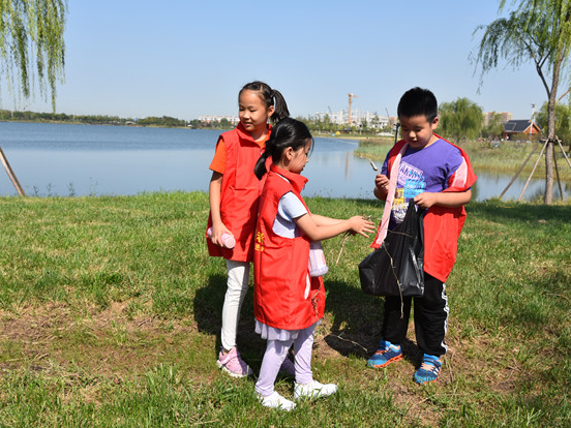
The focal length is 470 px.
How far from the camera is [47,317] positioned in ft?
12.1

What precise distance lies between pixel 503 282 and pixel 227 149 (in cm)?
335

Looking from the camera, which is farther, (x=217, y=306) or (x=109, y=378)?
(x=217, y=306)

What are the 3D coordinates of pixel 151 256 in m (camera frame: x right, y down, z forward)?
(-1.41, 0.45, 4.95)

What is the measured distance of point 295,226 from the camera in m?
2.54

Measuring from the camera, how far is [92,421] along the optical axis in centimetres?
248

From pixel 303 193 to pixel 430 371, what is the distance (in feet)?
35.6

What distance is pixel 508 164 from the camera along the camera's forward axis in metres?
31.1

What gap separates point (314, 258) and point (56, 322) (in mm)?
2252

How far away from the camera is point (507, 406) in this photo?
2826mm

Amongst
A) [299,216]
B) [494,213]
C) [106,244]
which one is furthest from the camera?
[494,213]

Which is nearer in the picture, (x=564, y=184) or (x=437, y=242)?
(x=437, y=242)

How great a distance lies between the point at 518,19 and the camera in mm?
12914

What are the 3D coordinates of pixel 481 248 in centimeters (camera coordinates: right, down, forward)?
(251, 44, 608)

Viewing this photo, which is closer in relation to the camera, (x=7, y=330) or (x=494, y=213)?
(x=7, y=330)

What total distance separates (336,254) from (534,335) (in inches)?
89.5

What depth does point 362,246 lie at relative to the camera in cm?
586

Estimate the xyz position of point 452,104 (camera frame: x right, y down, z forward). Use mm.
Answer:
(21195, -13854, 60360)

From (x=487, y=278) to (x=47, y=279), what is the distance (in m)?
4.28

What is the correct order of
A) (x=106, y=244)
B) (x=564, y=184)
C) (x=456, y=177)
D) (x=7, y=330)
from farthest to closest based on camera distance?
(x=564, y=184), (x=106, y=244), (x=7, y=330), (x=456, y=177)

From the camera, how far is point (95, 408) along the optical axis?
2.61m

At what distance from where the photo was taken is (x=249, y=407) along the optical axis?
267 centimetres

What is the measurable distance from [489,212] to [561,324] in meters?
6.00
